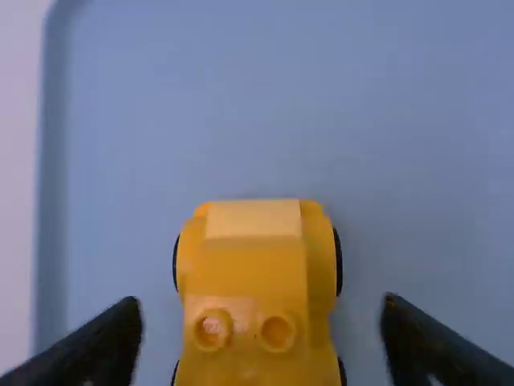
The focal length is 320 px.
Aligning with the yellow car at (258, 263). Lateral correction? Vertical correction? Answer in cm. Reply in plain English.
In its own frame, the gripper should go toward the yellow car at (258, 263) by 0.1 cm to the left and 2.0 cm up.
